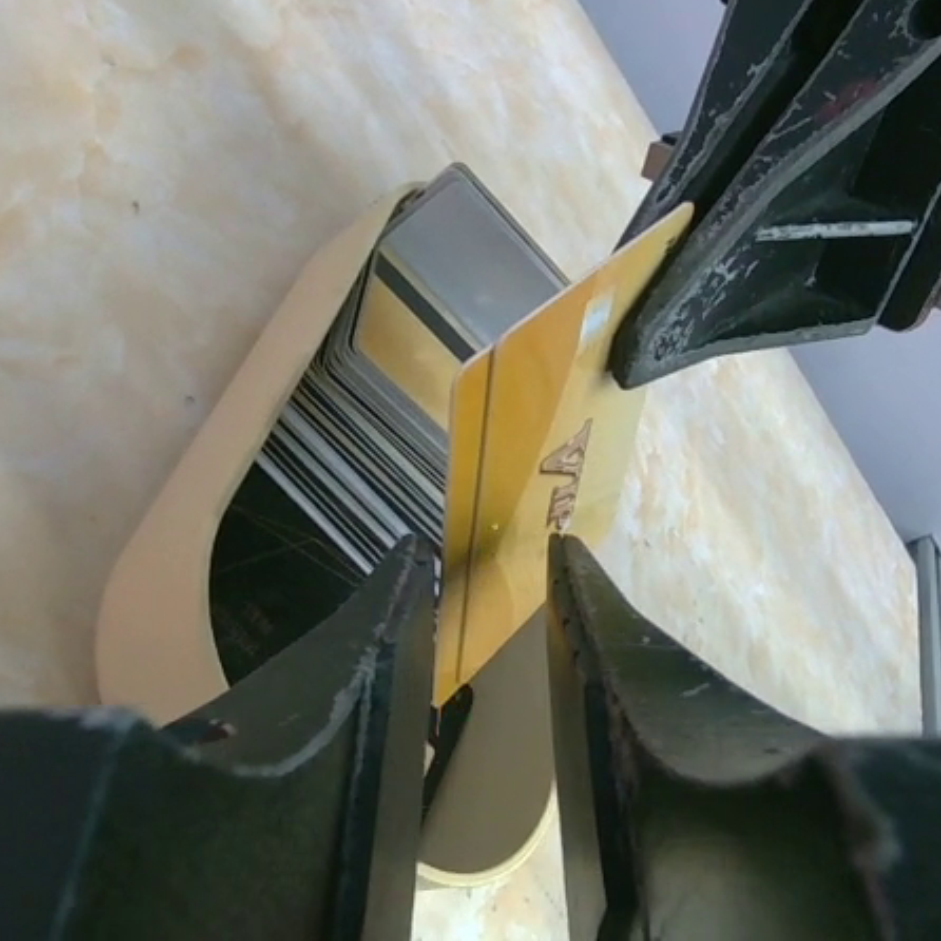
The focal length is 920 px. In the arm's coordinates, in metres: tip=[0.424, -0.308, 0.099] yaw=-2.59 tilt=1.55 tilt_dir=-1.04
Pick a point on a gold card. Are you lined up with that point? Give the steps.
Gold card: pixel (549, 439)
Going straight down, the gripper lands at: (250, 676)
Offset right in the picture ≈ -0.001 m
Offset up in the picture ≈ 0.014 m
Picture right, in the arm's axes = (cos(yaw), sin(yaw)) = (cos(-2.59), sin(-2.59)) = (-0.852, -0.524)
Picture up, in the arm's axes = (-sin(yaw), cos(yaw)) = (0.524, -0.852)
Move = offset right × picture right + offset up × picture up = -0.001 × (-0.852, -0.524) + 0.014 × (0.524, -0.852) = (0.008, -0.011) m
Target = tip + move = (0.424, -0.308) + (0.008, -0.011) = (0.432, -0.319) m
Distance to move = √(0.008² + (-0.011)²) = 0.014 m
Lined up (within 0.02 m)? 0.014 < 0.02, so yes
